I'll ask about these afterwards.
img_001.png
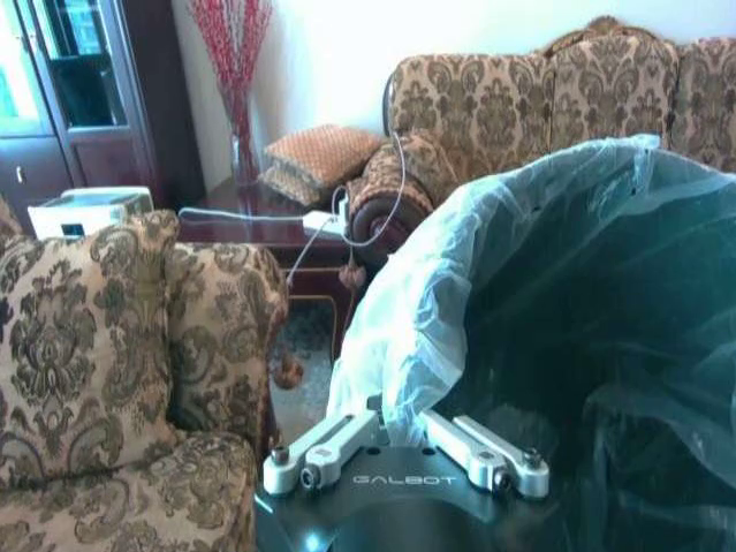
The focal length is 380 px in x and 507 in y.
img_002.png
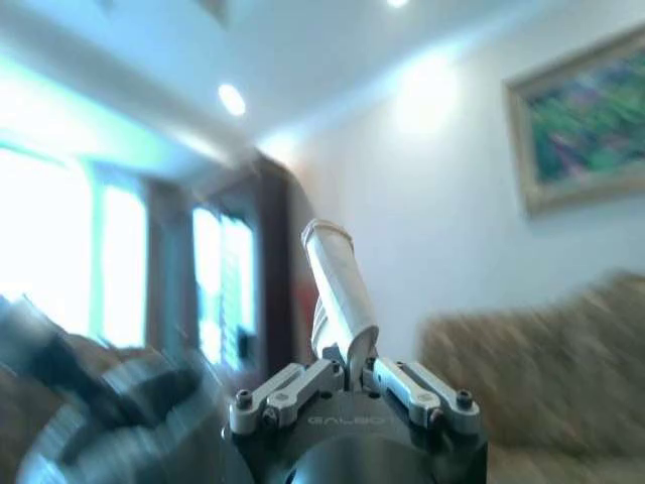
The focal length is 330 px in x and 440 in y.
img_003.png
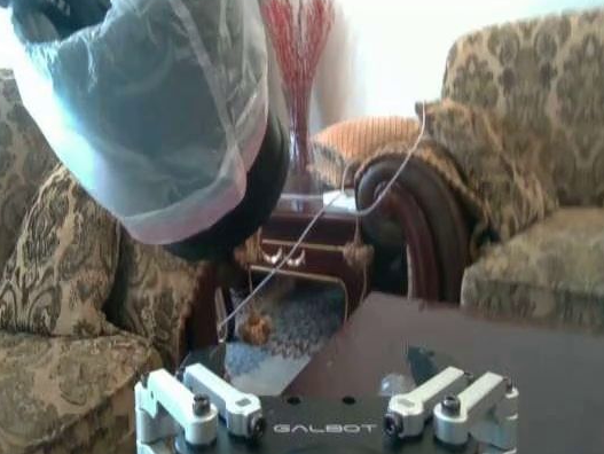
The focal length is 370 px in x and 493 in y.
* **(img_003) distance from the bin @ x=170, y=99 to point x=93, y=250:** 0.65 metres.
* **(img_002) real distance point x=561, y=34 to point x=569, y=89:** 0.28 metres.
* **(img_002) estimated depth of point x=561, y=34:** 1.96 metres.
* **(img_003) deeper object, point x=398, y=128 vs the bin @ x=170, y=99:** Point x=398, y=128.
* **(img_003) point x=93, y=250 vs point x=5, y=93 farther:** Point x=5, y=93.
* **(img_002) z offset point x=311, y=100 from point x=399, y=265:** 0.57 metres.
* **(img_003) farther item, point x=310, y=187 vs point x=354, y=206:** Point x=310, y=187.
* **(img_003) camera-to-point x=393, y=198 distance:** 1.07 metres.
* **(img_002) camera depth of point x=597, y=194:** 1.78 metres.
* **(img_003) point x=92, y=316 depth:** 0.79 metres.
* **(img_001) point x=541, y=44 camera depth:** 1.87 metres.
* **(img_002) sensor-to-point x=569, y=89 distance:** 1.89 metres.
